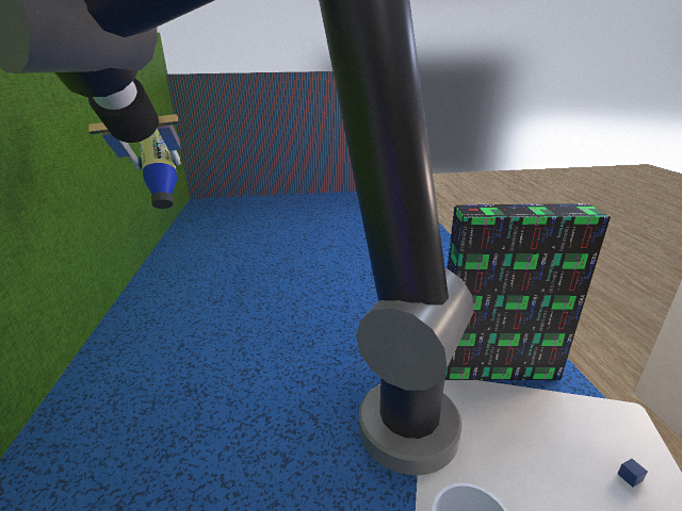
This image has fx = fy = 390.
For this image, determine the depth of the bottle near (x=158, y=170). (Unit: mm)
About 590 mm.
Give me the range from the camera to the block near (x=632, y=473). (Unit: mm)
About 487 mm.
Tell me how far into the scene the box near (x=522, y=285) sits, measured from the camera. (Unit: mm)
About 577 mm.
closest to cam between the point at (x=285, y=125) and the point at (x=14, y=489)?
The point at (x=14, y=489).
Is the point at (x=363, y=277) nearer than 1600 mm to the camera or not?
Yes.
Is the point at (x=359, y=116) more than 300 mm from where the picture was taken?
Yes.
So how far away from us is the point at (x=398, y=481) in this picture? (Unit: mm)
About 503 mm.
